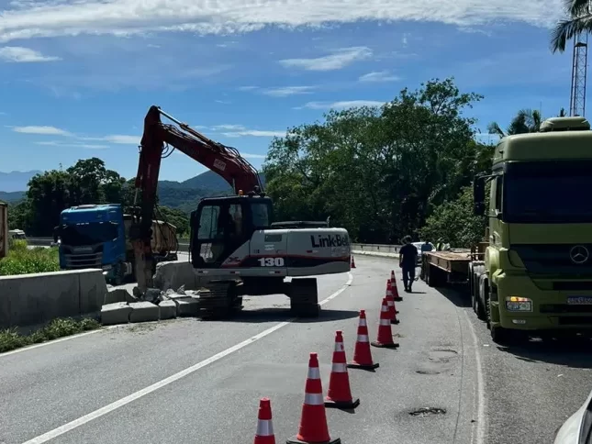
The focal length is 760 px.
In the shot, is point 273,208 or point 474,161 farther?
point 474,161

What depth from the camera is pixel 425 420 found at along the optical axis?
24.8 feet

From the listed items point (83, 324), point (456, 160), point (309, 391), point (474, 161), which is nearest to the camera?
point (309, 391)

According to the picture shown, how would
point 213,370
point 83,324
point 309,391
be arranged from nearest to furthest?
point 309,391, point 213,370, point 83,324

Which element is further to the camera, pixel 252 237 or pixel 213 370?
pixel 252 237

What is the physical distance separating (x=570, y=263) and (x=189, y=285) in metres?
13.7

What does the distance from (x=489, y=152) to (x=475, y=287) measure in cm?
3169

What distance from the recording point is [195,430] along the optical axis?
7137mm

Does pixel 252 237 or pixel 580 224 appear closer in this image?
pixel 580 224

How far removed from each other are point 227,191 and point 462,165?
104ft

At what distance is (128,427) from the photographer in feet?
23.9

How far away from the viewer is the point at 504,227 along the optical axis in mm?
11719

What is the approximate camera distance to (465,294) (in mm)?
22876

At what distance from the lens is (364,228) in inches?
3008

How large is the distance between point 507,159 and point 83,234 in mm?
20905

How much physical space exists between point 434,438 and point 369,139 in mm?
67415

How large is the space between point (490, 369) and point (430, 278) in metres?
15.6

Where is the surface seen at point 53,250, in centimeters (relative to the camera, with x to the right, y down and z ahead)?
(-1504, 179, 4704)

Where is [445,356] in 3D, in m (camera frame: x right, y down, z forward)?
(2.24, 2.01, 11.40)

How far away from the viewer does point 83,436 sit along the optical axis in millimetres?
6938

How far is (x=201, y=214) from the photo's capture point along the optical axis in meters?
17.2

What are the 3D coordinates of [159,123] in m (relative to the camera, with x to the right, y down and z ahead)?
(-3.61, -2.60, 20.04)

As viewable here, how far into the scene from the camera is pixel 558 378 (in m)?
9.64
